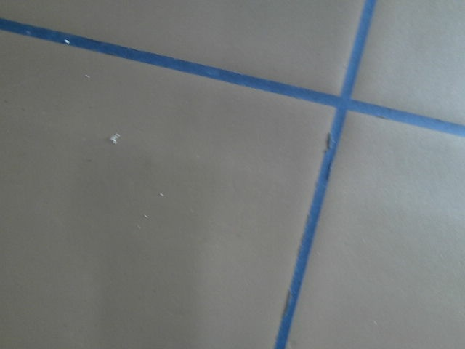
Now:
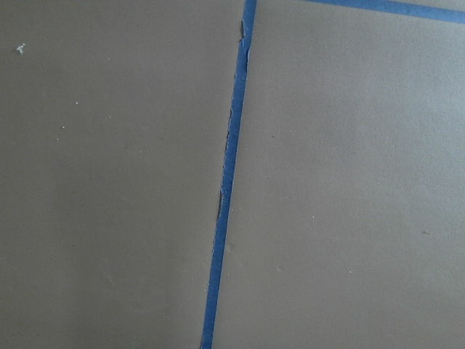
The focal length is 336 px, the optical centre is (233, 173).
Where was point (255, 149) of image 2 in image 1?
[327, 253]
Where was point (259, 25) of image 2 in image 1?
[344, 138]
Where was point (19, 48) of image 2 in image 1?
[113, 138]
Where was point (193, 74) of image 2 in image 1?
[276, 178]
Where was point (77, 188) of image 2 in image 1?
[153, 275]
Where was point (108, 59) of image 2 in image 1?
[196, 156]
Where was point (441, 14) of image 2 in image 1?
out of view
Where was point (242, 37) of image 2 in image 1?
[327, 148]
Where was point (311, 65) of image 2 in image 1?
[390, 179]
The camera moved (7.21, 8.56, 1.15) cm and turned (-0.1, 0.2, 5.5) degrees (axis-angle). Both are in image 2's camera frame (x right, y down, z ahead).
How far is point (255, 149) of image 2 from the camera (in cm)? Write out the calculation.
Same point in image 1: (327, 253)
Lens distortion: small
Without the rotation = (327, 253) rotated by (0.1, -0.2, -5.5) degrees = (333, 243)
Parallax in y = 243 - 149 = 94 px
Pixels from centre = 243 - 173 = 70 px
Depth = (focal length × move down - pixels from centre × move ahead) / parallax = (336 × 8.56 - 70 × 1.15) / 94 = (2876.16 - 80.5) / 94 = 2795.66 / 94 = 29.7 cm
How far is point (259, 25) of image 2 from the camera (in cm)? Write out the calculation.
Same point in image 1: (344, 138)
Lens distortion: small
Without the rotation = (344, 138) rotated by (0.1, -0.2, -5.5) degrees = (339, 127)
Parallax in y = 127 - 25 = 102 px
Pixels from centre = 127 - 173 = -46 px
Depth = (focal length × move down - pixels from centre × move ahead) / parallax = (336 × 8.56 - (-46) × 1.15) / 102 = (2876.16 - (-52.9)) / 102 = 2929.06 / 102 = 28.7 cm
